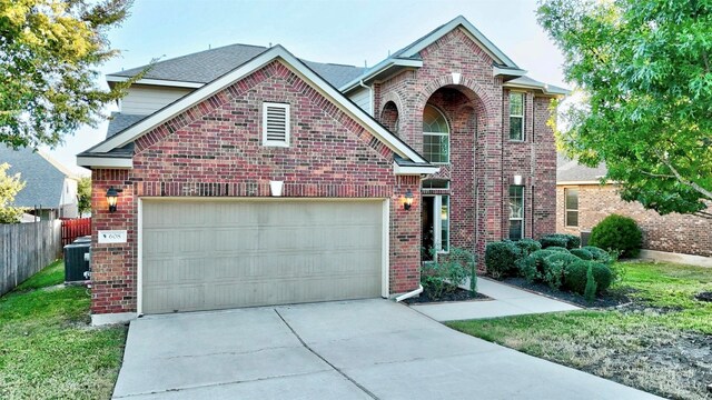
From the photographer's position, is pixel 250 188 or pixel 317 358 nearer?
pixel 317 358

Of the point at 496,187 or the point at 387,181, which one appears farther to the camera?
the point at 496,187

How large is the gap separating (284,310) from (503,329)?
13.5 ft

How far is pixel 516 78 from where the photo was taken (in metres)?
14.8

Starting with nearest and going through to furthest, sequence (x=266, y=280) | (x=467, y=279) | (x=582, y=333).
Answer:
(x=582, y=333)
(x=266, y=280)
(x=467, y=279)

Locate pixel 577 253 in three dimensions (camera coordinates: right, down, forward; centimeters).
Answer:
(621, 151, 1335)

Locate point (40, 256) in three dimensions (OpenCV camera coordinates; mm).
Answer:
(-10375, 1848, 15695)

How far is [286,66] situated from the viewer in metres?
9.59

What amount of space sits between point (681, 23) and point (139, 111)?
1348 centimetres

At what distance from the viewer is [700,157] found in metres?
8.56

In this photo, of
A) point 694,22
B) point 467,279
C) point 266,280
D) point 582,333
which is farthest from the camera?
point 467,279

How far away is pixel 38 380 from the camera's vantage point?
580 centimetres

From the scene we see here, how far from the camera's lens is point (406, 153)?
10.6 m

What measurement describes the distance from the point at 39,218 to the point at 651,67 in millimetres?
27354

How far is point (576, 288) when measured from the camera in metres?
11.5

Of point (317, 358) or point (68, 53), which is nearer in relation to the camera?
point (317, 358)

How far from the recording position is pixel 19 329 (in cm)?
828

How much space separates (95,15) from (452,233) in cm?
1090

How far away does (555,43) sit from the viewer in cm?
1035

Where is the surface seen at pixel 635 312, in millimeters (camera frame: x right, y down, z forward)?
(5768, 2328, 9836)

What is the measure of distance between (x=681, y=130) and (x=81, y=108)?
37.8 ft

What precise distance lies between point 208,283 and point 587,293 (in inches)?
327

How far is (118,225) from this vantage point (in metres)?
8.45
